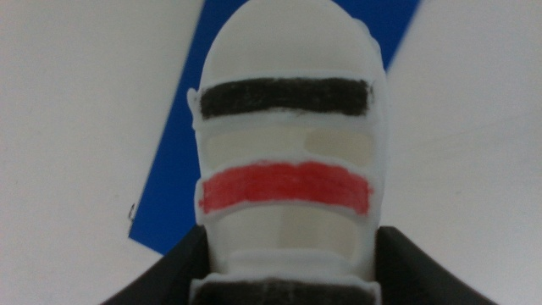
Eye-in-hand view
[request] Compute the depth of point 289,246 in camera coordinates.
[reply] 101 millimetres.
[request] Which is closer to the camera if you compare point 91,36 and point 243,162?
[reply] Point 243,162.
[request] What's the distance between point 351,236 and point 291,31?
[reply] 64 millimetres.
